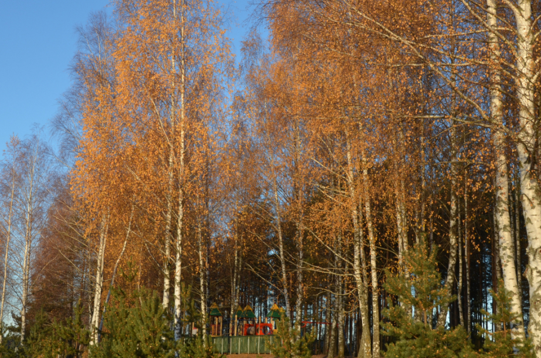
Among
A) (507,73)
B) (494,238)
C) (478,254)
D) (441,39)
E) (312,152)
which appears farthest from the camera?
(478,254)

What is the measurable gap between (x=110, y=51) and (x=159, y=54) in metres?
6.73

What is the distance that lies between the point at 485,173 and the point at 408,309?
13.5 ft

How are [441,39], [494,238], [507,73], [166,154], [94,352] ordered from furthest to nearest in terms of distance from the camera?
[494,238] → [166,154] → [94,352] → [441,39] → [507,73]

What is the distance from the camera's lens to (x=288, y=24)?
1250cm

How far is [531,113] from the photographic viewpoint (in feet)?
20.4

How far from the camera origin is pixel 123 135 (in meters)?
14.3

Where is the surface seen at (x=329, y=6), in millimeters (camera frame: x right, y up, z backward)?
(940, 2750, -8003)

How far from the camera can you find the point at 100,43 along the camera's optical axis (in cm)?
1867

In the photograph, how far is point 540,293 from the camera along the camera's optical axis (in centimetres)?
617

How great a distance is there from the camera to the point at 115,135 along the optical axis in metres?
14.6

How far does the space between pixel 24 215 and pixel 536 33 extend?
20.0 meters

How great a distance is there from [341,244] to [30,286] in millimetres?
13725

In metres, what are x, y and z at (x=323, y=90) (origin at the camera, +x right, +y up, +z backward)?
(1.38, 2.32, -13.18)

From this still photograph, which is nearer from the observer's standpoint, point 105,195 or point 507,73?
point 507,73

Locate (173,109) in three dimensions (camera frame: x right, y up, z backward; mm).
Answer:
(-2407, 1733, -12500)

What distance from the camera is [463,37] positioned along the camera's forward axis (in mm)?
9622

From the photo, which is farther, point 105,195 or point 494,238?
point 494,238

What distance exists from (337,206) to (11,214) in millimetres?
15242

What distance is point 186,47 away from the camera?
12759mm

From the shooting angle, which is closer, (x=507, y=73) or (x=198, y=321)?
(x=507, y=73)

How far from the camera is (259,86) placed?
19.0 meters

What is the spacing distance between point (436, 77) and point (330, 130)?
296 centimetres
